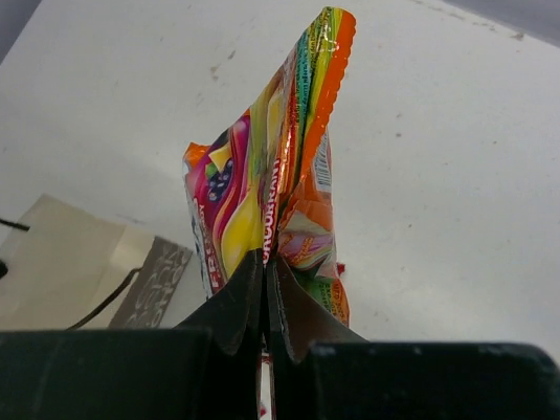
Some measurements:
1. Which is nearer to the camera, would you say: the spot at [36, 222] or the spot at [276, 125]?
the spot at [276, 125]
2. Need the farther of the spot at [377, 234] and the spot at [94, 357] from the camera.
the spot at [377, 234]
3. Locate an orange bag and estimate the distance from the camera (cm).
[276, 184], 13.6 centimeters
